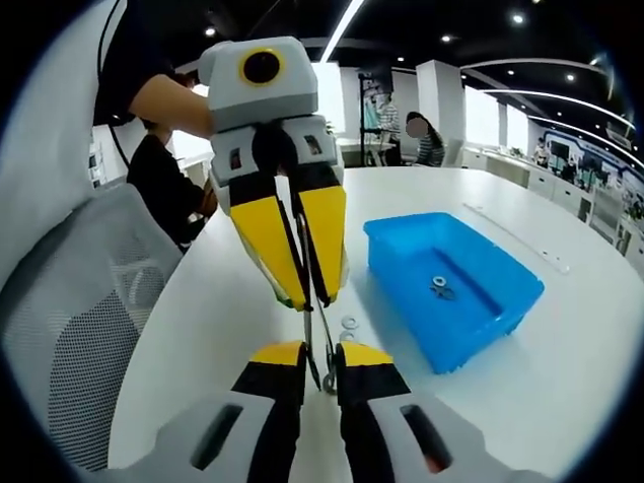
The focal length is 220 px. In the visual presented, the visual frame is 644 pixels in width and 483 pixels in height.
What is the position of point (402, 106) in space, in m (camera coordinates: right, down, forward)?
(1.713, -2.923, 3.703)

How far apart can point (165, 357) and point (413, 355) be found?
217 millimetres

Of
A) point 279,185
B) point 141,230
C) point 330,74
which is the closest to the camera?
point 141,230

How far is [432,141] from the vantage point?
1727 millimetres

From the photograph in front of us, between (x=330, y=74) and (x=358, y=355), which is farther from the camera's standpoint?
(x=330, y=74)

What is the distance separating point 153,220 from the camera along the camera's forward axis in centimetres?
26.3

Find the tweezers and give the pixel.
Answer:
[328,343]

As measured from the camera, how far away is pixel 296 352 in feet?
0.30

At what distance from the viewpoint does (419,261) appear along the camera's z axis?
24.3cm

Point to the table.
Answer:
[564, 403]

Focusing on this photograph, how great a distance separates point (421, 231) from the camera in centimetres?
24.6

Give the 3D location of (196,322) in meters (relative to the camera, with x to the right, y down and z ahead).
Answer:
(-0.128, 0.081, 0.180)

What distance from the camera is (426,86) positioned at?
3.08m

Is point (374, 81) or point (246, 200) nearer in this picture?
point (246, 200)

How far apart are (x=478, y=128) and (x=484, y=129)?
244mm

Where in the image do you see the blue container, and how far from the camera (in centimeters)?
(473, 338), 9.1 centimeters

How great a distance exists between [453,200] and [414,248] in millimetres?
296

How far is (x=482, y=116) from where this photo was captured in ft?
11.21

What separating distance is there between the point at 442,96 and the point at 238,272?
4.53 metres

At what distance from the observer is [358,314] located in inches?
7.29
